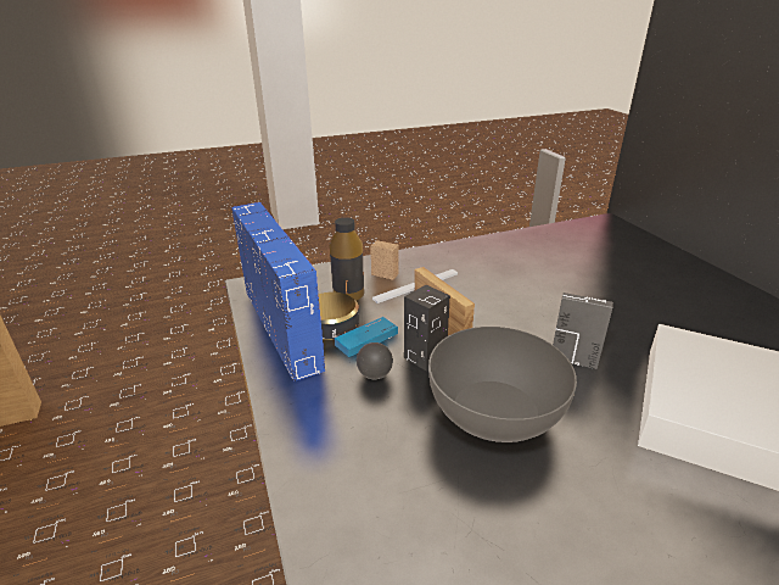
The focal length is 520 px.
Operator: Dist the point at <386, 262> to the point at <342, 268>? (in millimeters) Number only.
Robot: 105
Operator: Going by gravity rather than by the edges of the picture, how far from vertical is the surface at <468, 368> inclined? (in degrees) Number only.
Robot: 40
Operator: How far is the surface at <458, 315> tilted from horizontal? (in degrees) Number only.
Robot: 90
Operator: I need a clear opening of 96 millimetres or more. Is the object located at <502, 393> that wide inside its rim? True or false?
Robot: true
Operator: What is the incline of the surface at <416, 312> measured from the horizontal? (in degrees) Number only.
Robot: 90
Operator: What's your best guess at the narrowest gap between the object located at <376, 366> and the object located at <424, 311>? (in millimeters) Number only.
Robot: 28
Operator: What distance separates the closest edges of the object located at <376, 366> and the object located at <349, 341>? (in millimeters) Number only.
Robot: 29
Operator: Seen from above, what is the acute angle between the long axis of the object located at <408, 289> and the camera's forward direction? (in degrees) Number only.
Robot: 56
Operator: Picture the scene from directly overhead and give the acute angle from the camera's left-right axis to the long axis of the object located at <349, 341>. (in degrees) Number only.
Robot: 38
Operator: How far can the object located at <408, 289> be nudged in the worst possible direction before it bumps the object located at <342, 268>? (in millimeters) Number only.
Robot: 19
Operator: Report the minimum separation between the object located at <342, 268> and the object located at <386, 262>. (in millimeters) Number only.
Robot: 45
